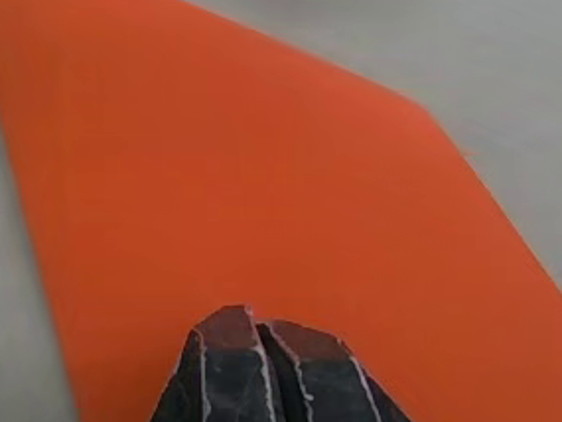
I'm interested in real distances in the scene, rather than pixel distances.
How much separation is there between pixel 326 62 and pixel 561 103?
0.040 metres

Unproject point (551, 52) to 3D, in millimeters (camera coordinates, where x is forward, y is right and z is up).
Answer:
(144, 48, 28)

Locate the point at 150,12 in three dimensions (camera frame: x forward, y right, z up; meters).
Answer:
(0.139, -0.024, 0.036)

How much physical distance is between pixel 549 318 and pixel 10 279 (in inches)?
2.92

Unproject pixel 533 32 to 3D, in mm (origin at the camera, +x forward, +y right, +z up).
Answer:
(146, 46, 32)

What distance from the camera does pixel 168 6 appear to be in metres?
0.141

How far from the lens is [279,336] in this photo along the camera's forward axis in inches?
3.49

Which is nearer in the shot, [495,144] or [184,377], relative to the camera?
[184,377]

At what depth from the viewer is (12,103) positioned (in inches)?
4.86

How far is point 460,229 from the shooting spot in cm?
11.8

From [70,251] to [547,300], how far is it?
67 millimetres

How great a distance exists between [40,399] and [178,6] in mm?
78

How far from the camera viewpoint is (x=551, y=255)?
0.116 metres

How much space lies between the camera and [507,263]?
0.115 meters

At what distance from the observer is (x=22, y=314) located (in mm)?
101

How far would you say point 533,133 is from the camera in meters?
0.130

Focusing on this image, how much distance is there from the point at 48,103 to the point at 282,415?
7.5 cm

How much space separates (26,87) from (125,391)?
0.057m

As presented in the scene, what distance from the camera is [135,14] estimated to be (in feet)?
0.454
